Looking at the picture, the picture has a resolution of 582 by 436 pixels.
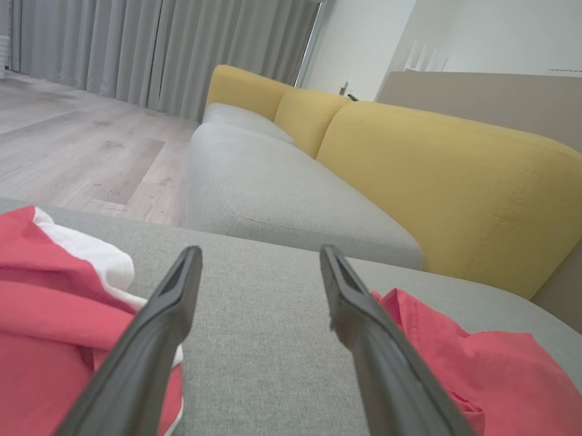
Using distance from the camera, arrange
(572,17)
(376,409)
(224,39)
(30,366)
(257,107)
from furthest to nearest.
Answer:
(224,39), (257,107), (572,17), (30,366), (376,409)

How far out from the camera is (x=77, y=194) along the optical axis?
41.02 inches

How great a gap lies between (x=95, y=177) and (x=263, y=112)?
174.9 centimetres

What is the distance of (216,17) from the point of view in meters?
2.995

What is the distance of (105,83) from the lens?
9.568 ft

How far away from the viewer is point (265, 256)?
37.9cm

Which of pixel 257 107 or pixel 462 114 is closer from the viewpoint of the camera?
pixel 462 114

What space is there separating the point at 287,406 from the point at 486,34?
1.961 metres

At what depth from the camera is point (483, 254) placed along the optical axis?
0.739 meters

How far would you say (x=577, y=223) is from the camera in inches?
29.44

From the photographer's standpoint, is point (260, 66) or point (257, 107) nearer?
point (257, 107)

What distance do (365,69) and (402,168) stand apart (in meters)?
1.306

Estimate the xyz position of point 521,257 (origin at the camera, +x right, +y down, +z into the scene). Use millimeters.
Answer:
(550, 94, 751)

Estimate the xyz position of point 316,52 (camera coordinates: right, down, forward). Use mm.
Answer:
(242, -1631, 3022)

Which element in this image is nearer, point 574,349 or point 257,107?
point 574,349

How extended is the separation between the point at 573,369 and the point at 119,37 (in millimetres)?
3752

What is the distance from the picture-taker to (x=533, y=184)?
685mm

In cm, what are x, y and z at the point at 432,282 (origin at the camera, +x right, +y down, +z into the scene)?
(22.7, 10.5, 49.8)

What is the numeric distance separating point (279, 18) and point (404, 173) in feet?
9.682

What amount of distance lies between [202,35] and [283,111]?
1433 mm

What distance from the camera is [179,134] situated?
2499 millimetres

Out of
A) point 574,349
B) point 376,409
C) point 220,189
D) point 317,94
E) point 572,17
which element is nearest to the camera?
point 376,409

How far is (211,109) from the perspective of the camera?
2.188 metres
